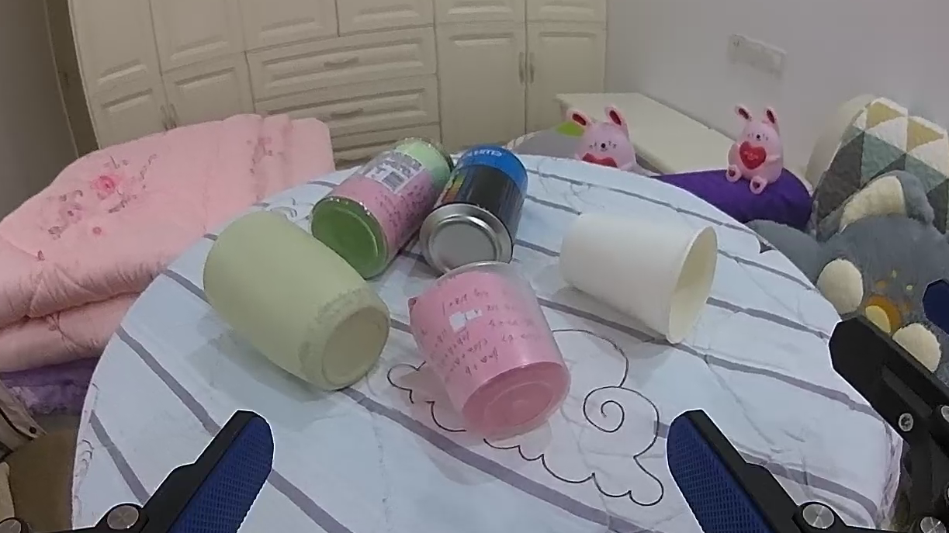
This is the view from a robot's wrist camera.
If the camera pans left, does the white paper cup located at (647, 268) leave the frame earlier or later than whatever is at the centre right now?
earlier
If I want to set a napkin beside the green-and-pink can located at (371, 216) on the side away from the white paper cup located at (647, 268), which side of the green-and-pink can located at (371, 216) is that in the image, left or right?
left
